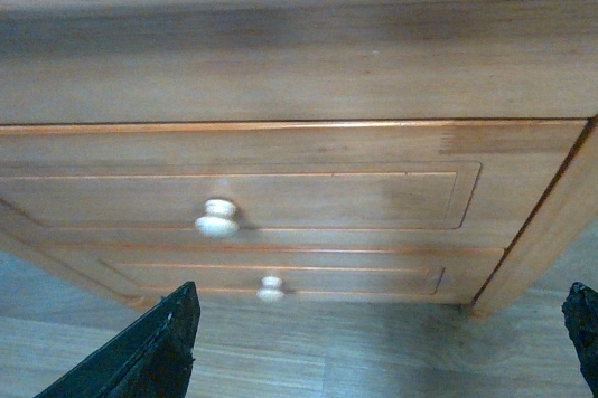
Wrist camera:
To end up at the round knob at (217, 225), should the drawer at (451, 277) be nudged left or right?
Answer: left
With an aperture of 40 mm, is the gripper wide enough for the round knob?
Answer: yes
Would carrying the round knob to the drawer at (451, 277) move it farther from the camera or closer to the camera?
Answer: farther
